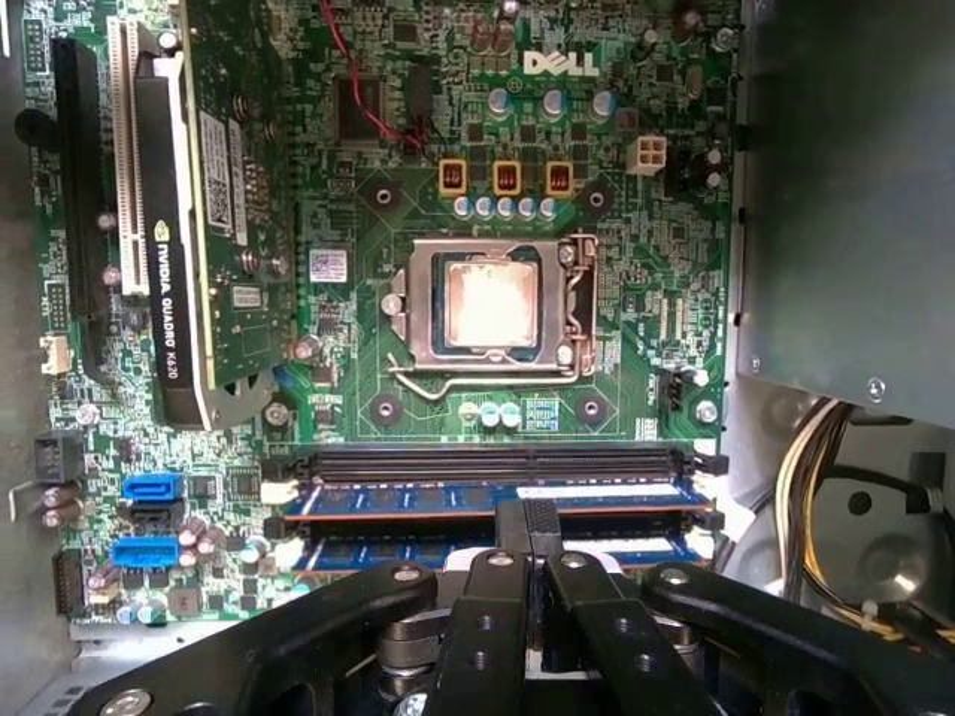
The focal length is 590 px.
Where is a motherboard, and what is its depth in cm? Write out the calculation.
Pixel: (390, 230)
Edge pixels: (42, 311), (725, 311)
Apparent size = 725 - 42 = 683 px
Actual size ~ 24.4 cm
Depth = focal length * actual size / apparent size = 590 * 24.4 / 683 = 21.1 cm
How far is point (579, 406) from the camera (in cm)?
21.7
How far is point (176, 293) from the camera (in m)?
0.14
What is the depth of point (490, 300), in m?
0.21
